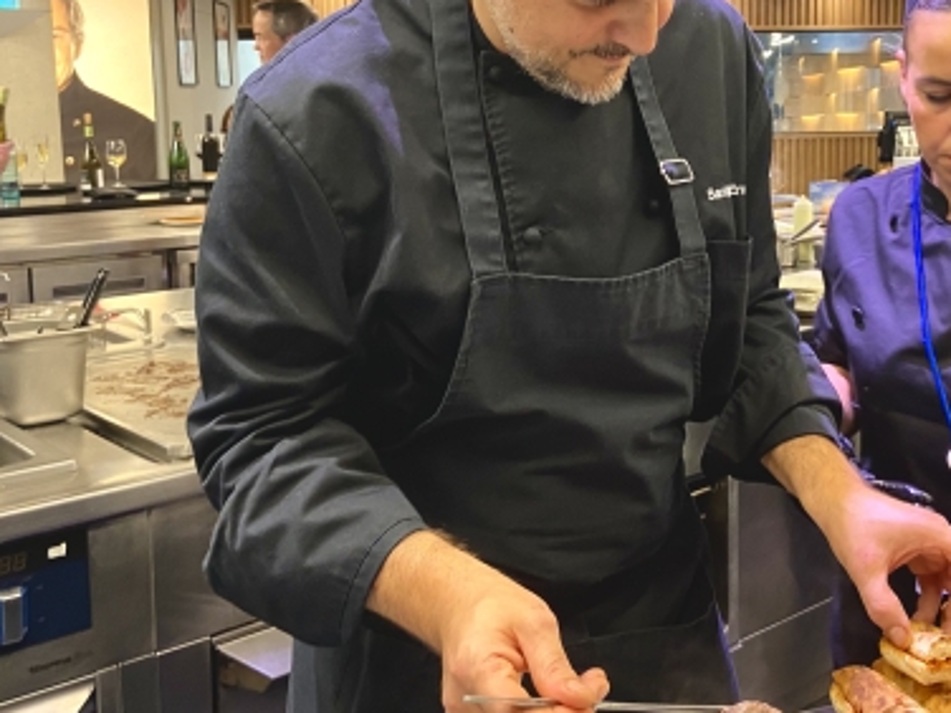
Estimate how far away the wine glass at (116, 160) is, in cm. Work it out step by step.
Opposite edges: (116, 138), (116, 187)
Actual span ≈ 29.8 cm
Apparent span = 187 − 138 = 49 px
Focal length ≈ 1150 px
Distance from the camera = focal length × actual span ÷ apparent span = 1150 × 29.8 ÷ 49 = 699.4 cm
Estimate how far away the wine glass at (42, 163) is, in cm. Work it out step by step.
Opposite edges: (40, 138), (47, 185)
Actual span ≈ 30.1 cm
Apparent span = √((47 − 40)² + (185 − 138)²) = 48 px
Distance from the camera = focal length × actual span ÷ apparent span = 1150 × 30.1 ÷ 48 = 721.1 cm
